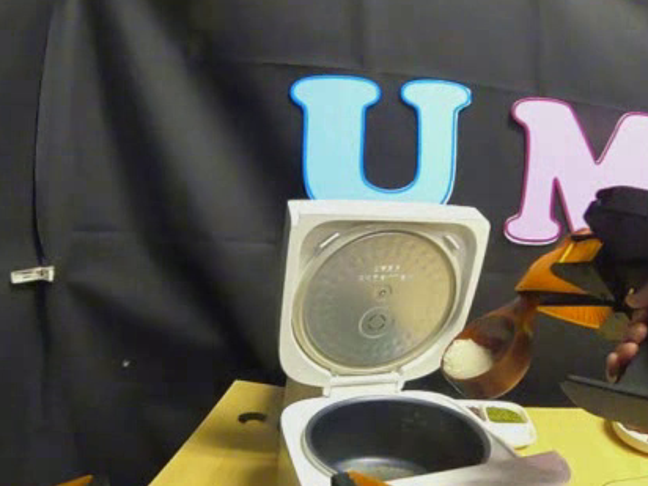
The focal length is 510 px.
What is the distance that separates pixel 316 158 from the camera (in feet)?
3.003

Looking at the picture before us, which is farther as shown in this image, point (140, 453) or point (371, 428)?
point (140, 453)

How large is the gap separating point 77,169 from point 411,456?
83.2 cm

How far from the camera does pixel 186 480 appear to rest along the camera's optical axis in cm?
58.4

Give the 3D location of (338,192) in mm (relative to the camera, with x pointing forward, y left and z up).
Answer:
(925, -29, 105)

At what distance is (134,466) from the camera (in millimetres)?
1012

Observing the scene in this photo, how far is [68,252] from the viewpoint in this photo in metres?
0.915

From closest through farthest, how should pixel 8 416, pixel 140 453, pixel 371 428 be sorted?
pixel 371 428
pixel 8 416
pixel 140 453

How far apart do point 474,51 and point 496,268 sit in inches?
18.11

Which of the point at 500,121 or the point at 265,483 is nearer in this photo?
the point at 265,483

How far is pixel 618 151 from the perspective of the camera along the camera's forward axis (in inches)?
33.75

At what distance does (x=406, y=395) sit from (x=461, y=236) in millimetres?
223

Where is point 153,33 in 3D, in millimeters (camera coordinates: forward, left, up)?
(862, 312, 469)

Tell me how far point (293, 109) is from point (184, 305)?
488 millimetres

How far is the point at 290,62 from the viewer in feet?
2.886

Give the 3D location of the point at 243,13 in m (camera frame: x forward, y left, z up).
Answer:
(0.860, 0.133, 0.498)

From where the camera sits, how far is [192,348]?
993mm

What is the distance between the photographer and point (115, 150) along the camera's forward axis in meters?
0.910

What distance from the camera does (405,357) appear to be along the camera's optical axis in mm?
611

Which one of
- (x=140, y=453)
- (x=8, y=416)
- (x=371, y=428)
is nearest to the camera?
(x=371, y=428)

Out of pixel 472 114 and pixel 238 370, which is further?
pixel 238 370

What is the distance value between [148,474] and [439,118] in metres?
1.088

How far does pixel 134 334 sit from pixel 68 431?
0.315 metres
